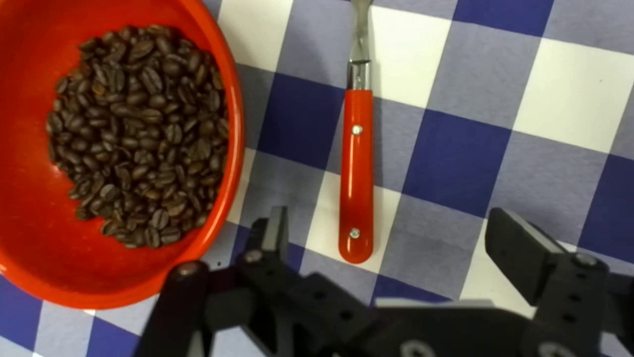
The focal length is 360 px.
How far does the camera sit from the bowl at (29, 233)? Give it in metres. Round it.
roughly 0.19 m
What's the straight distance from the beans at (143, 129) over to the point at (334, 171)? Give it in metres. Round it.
roughly 0.10 m
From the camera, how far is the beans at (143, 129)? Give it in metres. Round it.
roughly 0.19 m
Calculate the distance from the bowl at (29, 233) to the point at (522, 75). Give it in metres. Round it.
roughly 0.26 m
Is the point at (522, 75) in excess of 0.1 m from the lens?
yes
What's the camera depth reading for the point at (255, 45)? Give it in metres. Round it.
roughly 0.20 m
